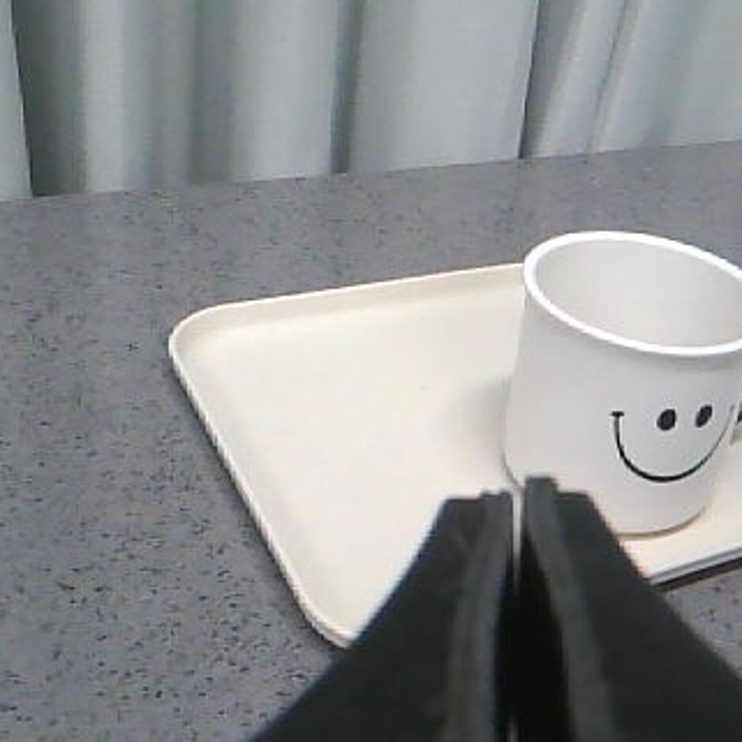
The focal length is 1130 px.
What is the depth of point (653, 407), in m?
0.39
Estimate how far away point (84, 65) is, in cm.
60.4
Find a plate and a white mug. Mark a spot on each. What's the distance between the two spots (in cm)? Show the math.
Plate: at (352, 401), depth ≈ 47.4 cm
White mug: at (655, 426), depth ≈ 39.3 cm
Gap across the image ≈ 11.7 cm
Depth gap = 47.4 - 39.3 = 8.1 cm
Total distance = √(gap across the image² + depth gap²) = √(11.7² + 8.1²) = 14.2 cm
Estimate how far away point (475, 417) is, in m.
0.48
